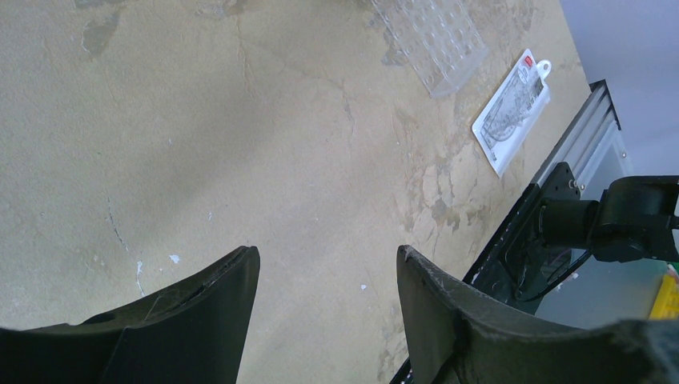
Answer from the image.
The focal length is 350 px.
**What's the depth of pixel (144,52) in this frame?
A) 152 millimetres B) 229 millimetres**
B

**Ranking pixel (635,18) and pixel (92,29) by distance from the camera, which comes out farther?
A) pixel (92,29) B) pixel (635,18)**
B

**Tell me which of pixel (364,186) and pixel (0,145) is more distant from the lens.
A) pixel (0,145) B) pixel (364,186)**
B

